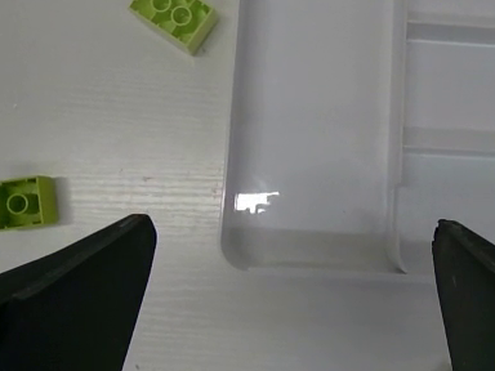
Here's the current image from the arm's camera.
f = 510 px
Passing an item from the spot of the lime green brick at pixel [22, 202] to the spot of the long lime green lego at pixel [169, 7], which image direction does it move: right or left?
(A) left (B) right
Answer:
(B) right
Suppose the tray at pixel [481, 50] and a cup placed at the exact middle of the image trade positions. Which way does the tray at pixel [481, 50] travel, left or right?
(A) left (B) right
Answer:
(A) left
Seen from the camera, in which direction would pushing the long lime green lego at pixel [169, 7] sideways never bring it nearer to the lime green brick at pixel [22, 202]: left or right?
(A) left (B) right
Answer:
(B) right
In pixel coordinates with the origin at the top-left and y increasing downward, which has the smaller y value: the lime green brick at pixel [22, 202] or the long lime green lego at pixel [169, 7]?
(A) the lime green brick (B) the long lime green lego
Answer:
(B) the long lime green lego
